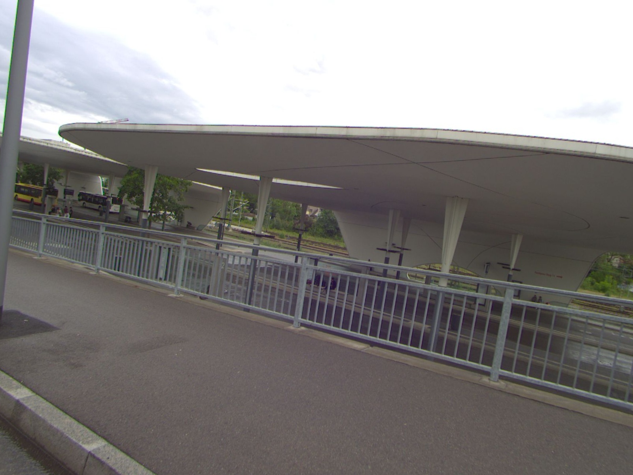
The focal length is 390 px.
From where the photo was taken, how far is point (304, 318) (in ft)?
71.3

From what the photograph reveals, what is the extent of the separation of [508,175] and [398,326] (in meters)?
14.2

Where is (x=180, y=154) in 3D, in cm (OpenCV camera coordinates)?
(-601, -353, 1767)

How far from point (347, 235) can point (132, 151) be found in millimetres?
34854

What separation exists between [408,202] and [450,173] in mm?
8181

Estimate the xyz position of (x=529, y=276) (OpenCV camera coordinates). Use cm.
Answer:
(2207, 391, 3965)

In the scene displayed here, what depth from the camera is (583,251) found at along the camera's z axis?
121ft

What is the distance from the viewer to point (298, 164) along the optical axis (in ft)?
46.4

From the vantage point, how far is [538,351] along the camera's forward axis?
21.8 metres

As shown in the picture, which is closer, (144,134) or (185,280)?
(185,280)

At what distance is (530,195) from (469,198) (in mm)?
2609

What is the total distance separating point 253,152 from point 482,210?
398 inches

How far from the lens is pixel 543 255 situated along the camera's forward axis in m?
38.9

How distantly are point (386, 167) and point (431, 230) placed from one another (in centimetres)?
3507

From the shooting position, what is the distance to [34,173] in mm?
73398

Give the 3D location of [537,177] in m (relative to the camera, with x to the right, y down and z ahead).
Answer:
(5.71, -1.50, 9.91)

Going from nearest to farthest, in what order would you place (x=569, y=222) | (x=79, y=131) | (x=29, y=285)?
(x=29, y=285), (x=569, y=222), (x=79, y=131)

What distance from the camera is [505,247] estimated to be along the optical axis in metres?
40.8

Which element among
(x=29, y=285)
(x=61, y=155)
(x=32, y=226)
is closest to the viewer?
(x=29, y=285)

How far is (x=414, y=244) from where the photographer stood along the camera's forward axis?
153 feet

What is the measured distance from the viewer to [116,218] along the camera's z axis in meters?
65.6

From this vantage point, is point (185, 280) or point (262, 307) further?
point (262, 307)

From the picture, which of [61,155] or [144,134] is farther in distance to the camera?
[61,155]
